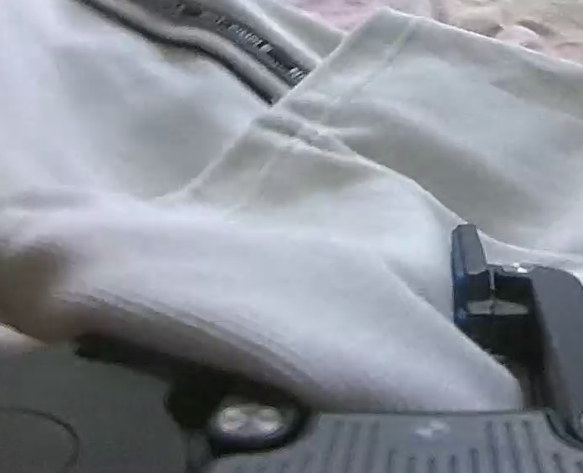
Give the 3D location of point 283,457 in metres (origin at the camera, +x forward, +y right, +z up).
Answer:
(0.059, -0.002, -0.022)

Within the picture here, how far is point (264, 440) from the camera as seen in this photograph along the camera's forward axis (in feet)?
0.21

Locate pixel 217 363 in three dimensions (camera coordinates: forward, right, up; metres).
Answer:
(0.072, -0.009, -0.015)

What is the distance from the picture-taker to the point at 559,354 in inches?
2.78

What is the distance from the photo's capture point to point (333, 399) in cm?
6.8

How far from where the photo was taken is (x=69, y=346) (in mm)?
78

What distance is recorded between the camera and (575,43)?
12.89 inches

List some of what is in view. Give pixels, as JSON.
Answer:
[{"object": "white zip-up jacket", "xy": [507, 145]}]

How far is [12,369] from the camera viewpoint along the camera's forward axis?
0.07 meters

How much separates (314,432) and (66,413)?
0.090ft

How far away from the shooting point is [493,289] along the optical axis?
0.10 m

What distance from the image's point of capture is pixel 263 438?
63 mm

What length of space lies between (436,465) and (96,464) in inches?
1.30
